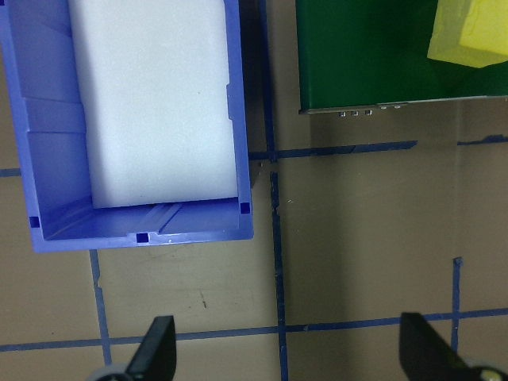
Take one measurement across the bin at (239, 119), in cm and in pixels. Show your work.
Real span ≈ 20.0 cm
Edge pixels: (15, 127), (244, 112)
Span in the image = √((244 - 15)² + (127 - 112)²) = 229 px
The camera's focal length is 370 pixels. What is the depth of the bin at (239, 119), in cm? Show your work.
Depth = focal length × real span / span in the image = 370 × 20.0 / 229 = 32.3 cm
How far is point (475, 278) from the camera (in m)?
0.489
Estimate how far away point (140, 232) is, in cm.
33.4
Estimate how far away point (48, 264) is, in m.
0.479
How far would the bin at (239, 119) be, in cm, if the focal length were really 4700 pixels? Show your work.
Depth = focal length × real span / span in the image = 4700 × 20.0 / 229 = 410.5 cm
